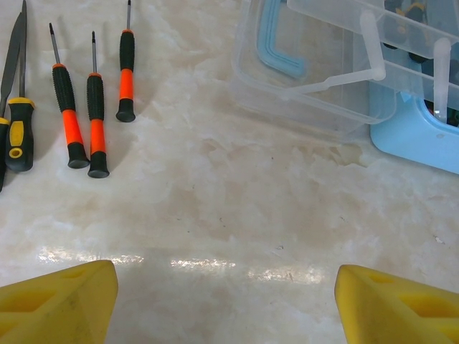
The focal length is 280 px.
Q1. how far left or right do the fingers have to go to be in line with the yellow-and-black handle located at <20, 132>
A1. 15.6 cm left

Q2. How far does the blue box located at <417, 140> sit to either side of the jaws?
A2. 18.2 cm right

Q3. How far should the end effector advance along its axis to be level with the blue box located at <417, 140>?
A3. 18.6 cm

Q4. Estimate the distance from the camera to the yellow-and-black handle located at <20, 132>.
A4. 21.0 cm

Q5. wrist cam: the yellow-and-black handle located at <20, 132> above or below the jaws' center line, how far
A5. 0.8 cm up

